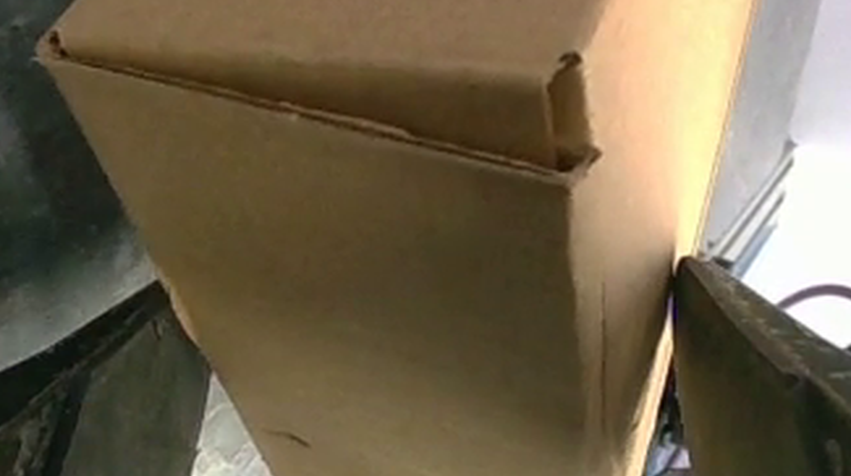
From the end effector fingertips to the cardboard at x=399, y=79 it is 7.3cm.
